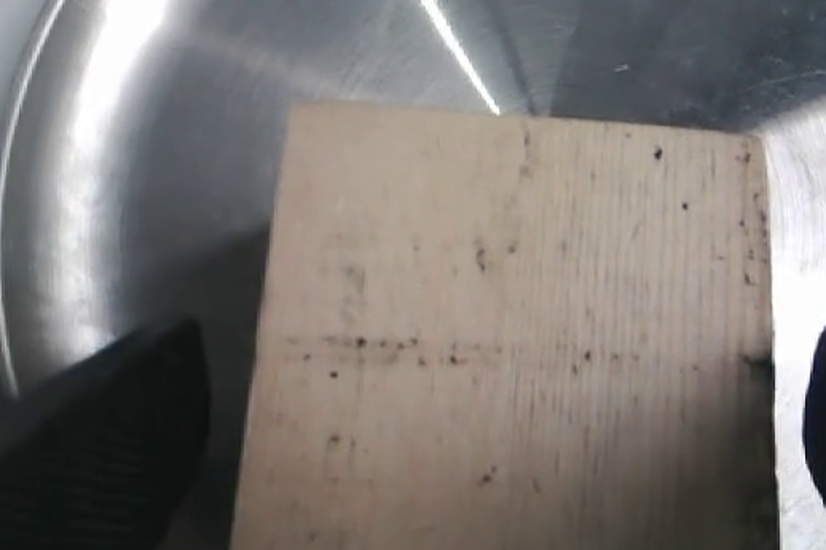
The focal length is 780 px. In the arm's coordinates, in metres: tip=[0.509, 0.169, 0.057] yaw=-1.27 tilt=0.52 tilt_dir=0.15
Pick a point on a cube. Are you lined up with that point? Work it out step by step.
Cube: at (515, 373)
Spot straight below the gripper: (507, 416)
Offset right in the image ≈ 0.001 m
Offset up in the image ≈ 0.007 m
Image right, in the arm's axes = (cos(yaw), sin(yaw)) = (cos(-1.27), sin(-1.27)) = (0.296, -0.955)
Image up, in the arm's axes = (-sin(yaw), cos(yaw)) = (0.955, 0.296)
Move = offset right × image right + offset up × image up = 0.001 × (0.296, -0.955) + 0.007 × (0.955, 0.296) = (0.007, 0.001) m
New position = tip + move = (0.509, 0.169) + (0.007, 0.001) = (0.516, 0.170) m
Distance to move = √(0.007² + 0.001²) = 0.007 m
Lined up (within 0.02 m)? 0.007 < 0.02, so yes
